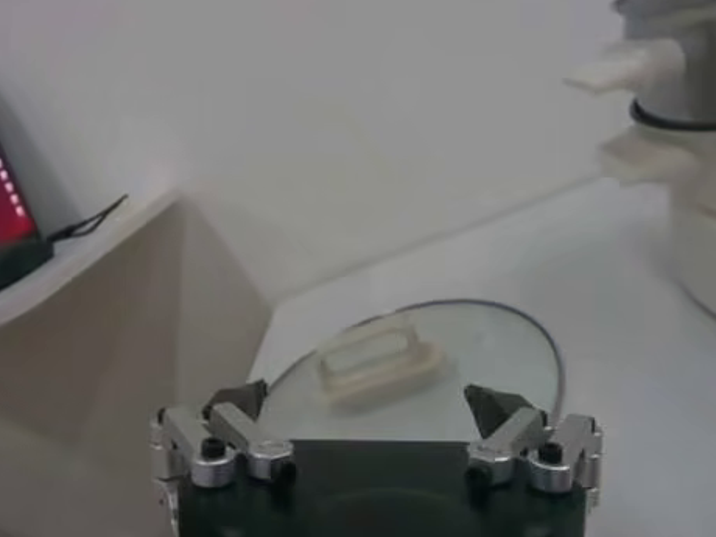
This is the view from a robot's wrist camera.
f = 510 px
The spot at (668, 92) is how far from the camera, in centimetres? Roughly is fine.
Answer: It's roughly 29 cm from the lens.
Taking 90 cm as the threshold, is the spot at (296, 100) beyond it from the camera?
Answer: No
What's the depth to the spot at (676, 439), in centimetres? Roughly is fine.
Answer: It's roughly 29 cm from the lens.
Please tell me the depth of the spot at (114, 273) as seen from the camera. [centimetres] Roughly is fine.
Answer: 73 cm from the camera.
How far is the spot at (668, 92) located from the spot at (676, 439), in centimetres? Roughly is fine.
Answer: I get 20 cm.
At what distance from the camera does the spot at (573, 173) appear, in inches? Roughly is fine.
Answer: Roughly 26 in.
